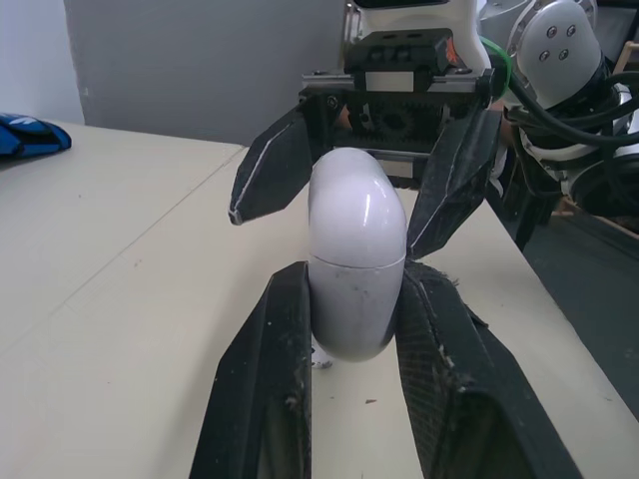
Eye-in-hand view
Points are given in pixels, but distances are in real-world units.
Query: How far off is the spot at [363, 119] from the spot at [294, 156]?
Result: 3.4 cm.
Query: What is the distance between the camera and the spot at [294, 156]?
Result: 13.7 cm.
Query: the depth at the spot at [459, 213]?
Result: 10.2 cm.
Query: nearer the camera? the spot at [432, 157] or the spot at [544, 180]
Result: The spot at [432, 157].
